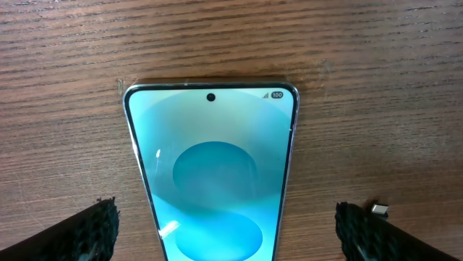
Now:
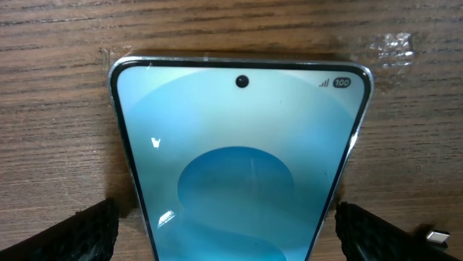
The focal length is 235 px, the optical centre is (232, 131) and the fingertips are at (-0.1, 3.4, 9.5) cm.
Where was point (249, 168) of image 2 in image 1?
[222, 157]
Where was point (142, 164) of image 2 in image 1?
[147, 158]
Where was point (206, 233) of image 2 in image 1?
[196, 210]
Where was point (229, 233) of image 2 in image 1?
[214, 209]
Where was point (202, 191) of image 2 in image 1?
[191, 176]
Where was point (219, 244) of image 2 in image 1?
[207, 219]
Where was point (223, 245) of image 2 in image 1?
[210, 220]
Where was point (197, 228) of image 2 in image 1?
[189, 206]
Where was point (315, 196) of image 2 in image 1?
[273, 177]
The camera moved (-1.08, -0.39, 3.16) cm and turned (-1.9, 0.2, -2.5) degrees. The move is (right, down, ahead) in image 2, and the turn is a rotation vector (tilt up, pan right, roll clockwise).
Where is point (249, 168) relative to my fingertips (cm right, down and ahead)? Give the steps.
Match in image 1: (222, 157)
Lens distortion: small
With the camera's turn undone = (222, 157) rotated by (1.9, -0.2, 2.5) degrees = (220, 149)
Shift in x = 220 - 249 = -29 px
Pixels from centre = 220 - 232 = -12 px
Depth = (focal length × move right - pixels from centre × move ahead) / shift = (235 × (-1.08) - (-12) × 3.16) / (-29) = (-253.8 - (-37.92)) / (-29) = -215.88 / (-29) = 7.4 cm
Right of the camera = (x - centre x) × depth / focal length = (249 - 232) × 7.4 / 235 = 0.5 cm
Down from the camera = (y - centre y) × depth / focal length = (168 - 131) × 7.4 / 235 = 1.2 cm
Offset = (right, down, depth) - fingertips = (0.5, 1.2, 7.4) - (-0.1, 3.4, 9.5) = (0.6, -2.2, -2.1) cm
Would the fingertips close on that exact spot? no
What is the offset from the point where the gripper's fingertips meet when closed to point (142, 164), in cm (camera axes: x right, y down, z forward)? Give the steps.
Match in image 1: (147, 158)
Lens distortion: small
With the camera's turn undone = (147, 158) rotated by (1.9, -0.2, 2.5) degrees = (145, 146)
Shift in y = 146 - 164 = -18 px
Pixels from centre = 146 - 131 = 15 px
Depth = (focal length × move down - pixels from centre × move ahead) / shift = (235 × (-0.39) - 15 × 3.16) / (-18) = (-91.65 - 47.4) / (-18) = -139.05 / (-18) = 7.7 cm
Right of the camera = (x - centre x) × depth / focal length = (142 - 232) × 7.7 / 235 = -2.9 cm
Down from the camera = (y - centre y) × depth / focal length = (164 - 131) × 7.7 / 235 = 1.1 cm
Offset = (right, down, depth) - fingertips = (-2.9, 1.1, 7.7) - (-0.1, 3.4, 9.5) = (-2.8, -2.3, -1.8) cm
Would the fingertips close on that exact spot? no
